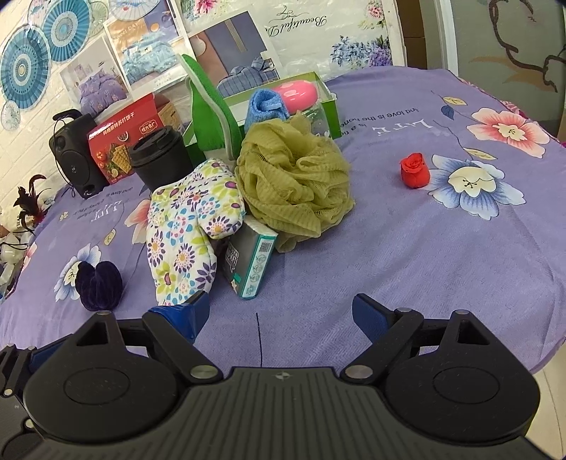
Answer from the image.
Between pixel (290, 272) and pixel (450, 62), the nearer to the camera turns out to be pixel (290, 272).
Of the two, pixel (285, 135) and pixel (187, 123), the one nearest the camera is pixel (285, 135).
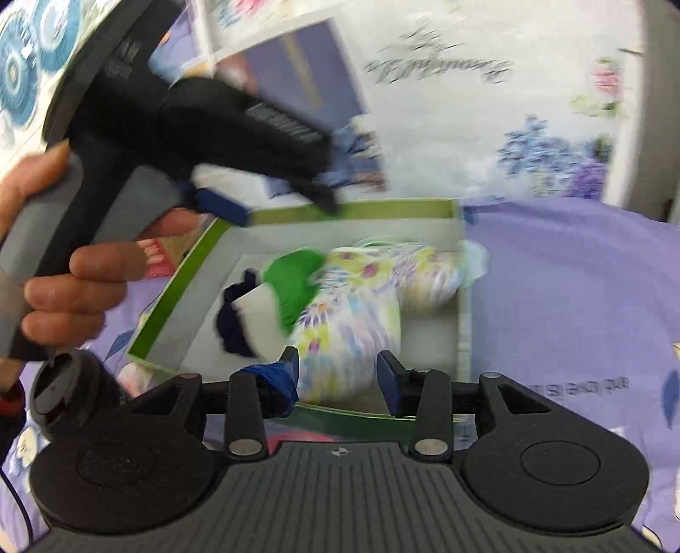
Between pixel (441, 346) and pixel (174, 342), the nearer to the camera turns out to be pixel (441, 346).
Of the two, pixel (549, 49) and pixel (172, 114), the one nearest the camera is pixel (172, 114).
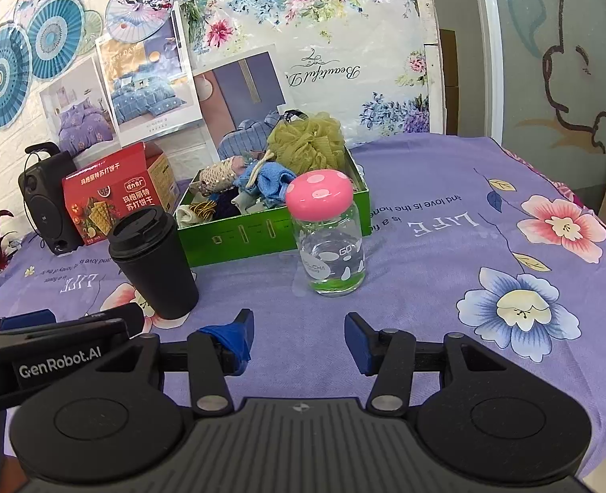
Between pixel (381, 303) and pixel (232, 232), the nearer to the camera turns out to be pixel (381, 303).
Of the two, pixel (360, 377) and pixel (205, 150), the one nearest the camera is pixel (360, 377).
